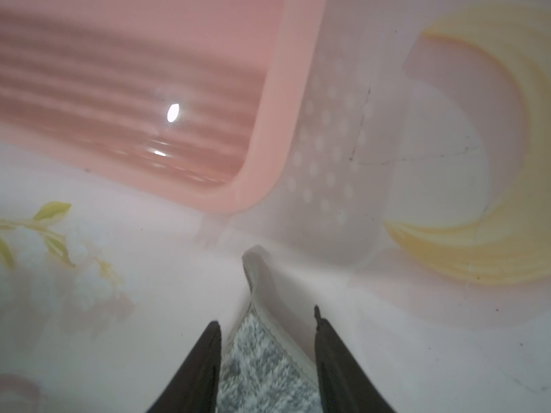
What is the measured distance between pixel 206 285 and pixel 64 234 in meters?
0.108

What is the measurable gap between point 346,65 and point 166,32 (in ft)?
0.395

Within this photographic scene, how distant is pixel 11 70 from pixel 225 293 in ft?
0.702

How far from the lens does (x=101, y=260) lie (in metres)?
0.157

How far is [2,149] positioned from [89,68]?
0.087m

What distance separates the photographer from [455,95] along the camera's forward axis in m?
0.144

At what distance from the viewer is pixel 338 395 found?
71 millimetres

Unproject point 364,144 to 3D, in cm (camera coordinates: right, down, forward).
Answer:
(5.5, -3.6, 14.7)

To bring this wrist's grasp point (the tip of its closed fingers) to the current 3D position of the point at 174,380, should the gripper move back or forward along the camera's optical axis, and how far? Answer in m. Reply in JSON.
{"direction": "back", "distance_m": 0.031}

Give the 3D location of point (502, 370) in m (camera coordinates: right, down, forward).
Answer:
(0.134, 0.090, 0.144)

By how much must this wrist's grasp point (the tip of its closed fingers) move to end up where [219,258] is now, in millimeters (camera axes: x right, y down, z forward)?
(-34, -17, 57)

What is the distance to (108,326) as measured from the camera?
6.20 inches

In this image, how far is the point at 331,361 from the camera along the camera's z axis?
0.245ft

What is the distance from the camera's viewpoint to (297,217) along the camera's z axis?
0.490 feet

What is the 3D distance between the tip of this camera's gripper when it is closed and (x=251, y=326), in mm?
51

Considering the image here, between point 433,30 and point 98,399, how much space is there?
0.316 metres

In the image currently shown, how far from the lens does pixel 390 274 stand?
147 mm

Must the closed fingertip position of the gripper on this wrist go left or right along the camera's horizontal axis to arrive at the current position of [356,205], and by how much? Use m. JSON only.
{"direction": "right", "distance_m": 0.054}

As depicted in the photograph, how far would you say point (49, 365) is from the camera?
0.526ft

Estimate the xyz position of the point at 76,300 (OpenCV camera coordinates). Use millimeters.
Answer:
(-141, 62, 159)

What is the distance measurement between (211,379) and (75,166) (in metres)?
0.164

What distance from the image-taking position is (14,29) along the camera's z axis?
6.15 inches
